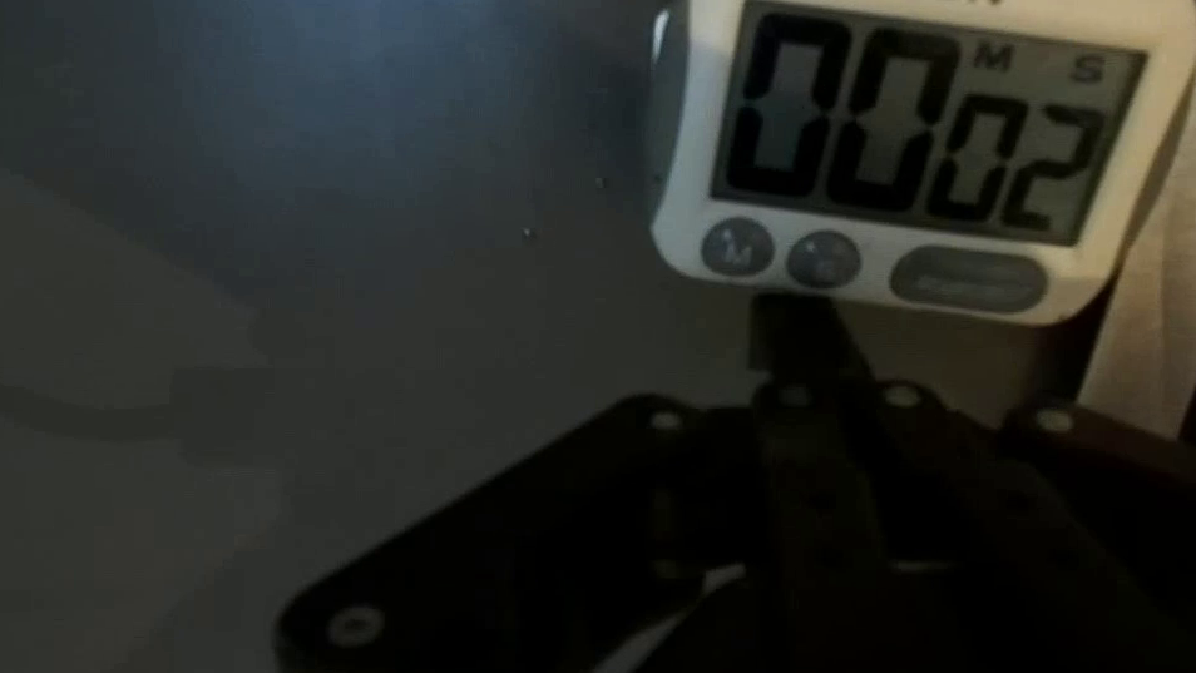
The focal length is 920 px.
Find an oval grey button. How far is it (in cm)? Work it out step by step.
Position in the image: (967, 280)
Opposite edges: (894, 269), (1045, 290)
Size in pixels = sqrt((1045 - 894)^2 + (290 - 269)^2) = 152 px
Real size: about 2.6 cm
Depth = focal length * real size / size in pixels = 920 * 2.6 / 152 = 15.7 cm
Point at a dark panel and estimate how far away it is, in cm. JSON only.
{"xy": [377, 221], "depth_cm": 19.0}
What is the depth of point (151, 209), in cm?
19.3
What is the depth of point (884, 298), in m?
0.162
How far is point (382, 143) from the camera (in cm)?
18.3
